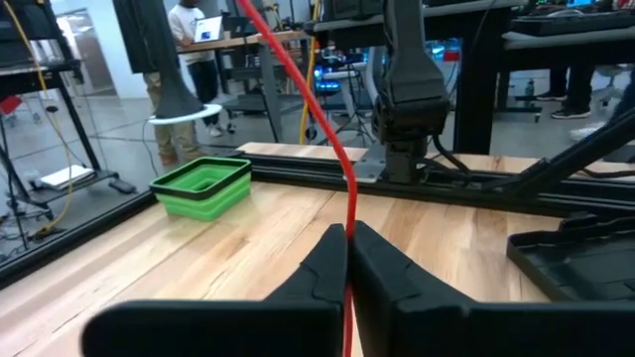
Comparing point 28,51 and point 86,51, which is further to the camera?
point 86,51

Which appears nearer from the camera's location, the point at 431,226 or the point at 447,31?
the point at 431,226

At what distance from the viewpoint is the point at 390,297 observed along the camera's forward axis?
63 mm

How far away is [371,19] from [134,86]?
5080 mm

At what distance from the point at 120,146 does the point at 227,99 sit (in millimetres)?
1299

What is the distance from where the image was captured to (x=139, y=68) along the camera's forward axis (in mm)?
2348

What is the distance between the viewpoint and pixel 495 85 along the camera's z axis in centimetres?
72.1

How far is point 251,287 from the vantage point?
31.8 centimetres

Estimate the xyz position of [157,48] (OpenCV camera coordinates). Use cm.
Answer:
(-83.2, -68.2, 162.8)

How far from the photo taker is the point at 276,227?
41.3 cm

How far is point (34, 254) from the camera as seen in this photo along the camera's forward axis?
0.385 metres

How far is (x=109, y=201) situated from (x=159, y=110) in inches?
41.00

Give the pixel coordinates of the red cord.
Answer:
[348, 220]

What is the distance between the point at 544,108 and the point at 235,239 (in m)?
3.671

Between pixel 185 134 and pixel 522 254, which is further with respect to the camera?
pixel 185 134

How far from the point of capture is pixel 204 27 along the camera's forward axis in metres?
2.955

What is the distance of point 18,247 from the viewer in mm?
1852

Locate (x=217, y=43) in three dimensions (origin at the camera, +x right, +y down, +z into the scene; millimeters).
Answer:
(-871, -1178, 2719)
